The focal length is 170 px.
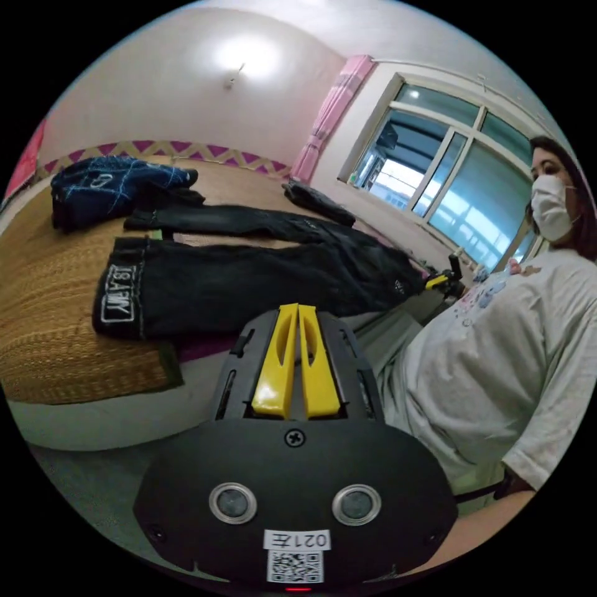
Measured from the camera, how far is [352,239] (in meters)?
0.656

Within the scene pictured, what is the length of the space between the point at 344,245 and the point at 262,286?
1.138ft

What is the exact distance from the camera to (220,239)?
0.298 metres

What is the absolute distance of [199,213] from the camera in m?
0.325

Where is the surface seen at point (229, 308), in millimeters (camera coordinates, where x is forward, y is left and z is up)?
(194, 81, -5)

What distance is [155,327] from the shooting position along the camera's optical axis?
0.432ft

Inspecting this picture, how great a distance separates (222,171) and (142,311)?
132.1cm

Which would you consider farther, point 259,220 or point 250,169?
point 250,169

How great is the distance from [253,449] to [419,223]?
5.649 feet

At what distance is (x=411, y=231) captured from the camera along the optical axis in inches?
48.37

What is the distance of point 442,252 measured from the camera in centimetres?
109.1

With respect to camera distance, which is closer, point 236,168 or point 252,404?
point 252,404

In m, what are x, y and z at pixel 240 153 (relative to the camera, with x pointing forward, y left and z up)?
(1.477, 0.671, 1.683)

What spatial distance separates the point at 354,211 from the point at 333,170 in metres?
0.597

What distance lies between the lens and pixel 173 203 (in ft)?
0.985

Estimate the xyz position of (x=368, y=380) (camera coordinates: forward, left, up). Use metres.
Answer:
(0.071, -0.031, -0.034)

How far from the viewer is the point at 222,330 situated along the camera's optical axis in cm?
18.3

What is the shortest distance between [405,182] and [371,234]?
4278 millimetres

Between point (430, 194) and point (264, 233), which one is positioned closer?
point (264, 233)

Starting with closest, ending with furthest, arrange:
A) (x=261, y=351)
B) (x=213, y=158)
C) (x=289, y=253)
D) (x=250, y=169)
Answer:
(x=261, y=351) → (x=289, y=253) → (x=213, y=158) → (x=250, y=169)

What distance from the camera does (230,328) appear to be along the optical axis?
0.615ft

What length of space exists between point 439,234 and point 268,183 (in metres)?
1.411

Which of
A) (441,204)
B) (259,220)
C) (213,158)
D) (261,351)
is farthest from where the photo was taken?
(213,158)
